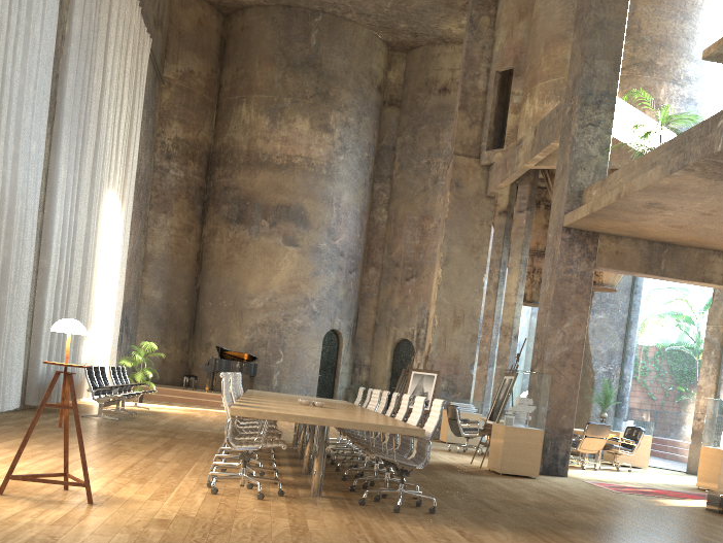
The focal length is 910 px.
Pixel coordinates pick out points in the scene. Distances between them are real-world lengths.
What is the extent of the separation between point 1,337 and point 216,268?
15.2 m

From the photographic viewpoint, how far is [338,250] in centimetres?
2784

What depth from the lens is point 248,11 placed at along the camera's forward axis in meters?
28.5

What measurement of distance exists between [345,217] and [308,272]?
2105 millimetres

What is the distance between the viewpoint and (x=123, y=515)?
6.02 m

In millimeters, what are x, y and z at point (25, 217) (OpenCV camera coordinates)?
(-4724, -702, 13484)

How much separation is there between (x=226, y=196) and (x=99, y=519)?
22585 mm

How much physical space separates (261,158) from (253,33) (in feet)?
11.9

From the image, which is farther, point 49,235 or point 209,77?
point 209,77

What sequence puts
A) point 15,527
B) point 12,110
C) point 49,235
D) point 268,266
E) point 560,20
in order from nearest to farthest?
1. point 15,527
2. point 12,110
3. point 49,235
4. point 560,20
5. point 268,266

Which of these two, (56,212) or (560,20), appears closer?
(56,212)

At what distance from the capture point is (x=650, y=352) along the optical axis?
36.4 meters

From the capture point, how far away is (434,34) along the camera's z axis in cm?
2841

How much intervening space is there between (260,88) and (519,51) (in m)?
9.45

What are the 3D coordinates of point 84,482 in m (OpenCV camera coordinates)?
(-1.96, 1.49, 6.39)

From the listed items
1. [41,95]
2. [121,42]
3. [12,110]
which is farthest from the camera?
[121,42]

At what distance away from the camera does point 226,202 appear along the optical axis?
27902 millimetres

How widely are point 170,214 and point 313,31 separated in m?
6.69

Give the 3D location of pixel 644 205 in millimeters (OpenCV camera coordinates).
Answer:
(3725, -867, 12064)

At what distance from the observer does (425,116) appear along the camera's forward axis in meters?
28.8

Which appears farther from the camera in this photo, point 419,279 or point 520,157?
point 419,279

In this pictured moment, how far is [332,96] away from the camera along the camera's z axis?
91.6ft

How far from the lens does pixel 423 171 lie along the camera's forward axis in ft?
93.6
